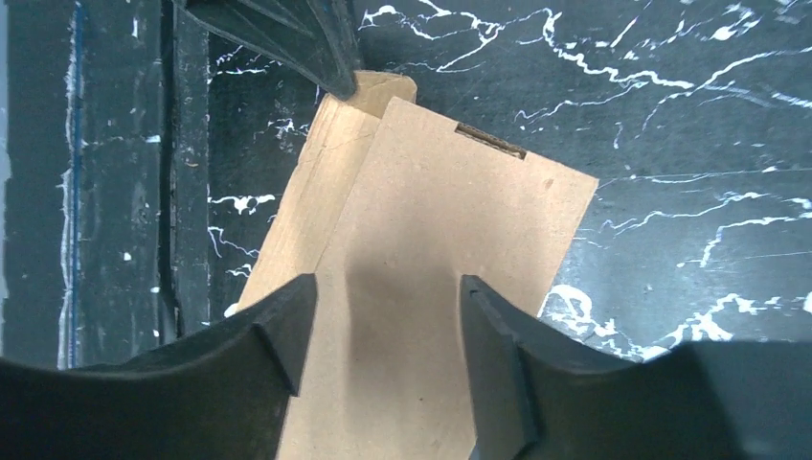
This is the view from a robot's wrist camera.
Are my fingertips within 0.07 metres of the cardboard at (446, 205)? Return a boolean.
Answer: true
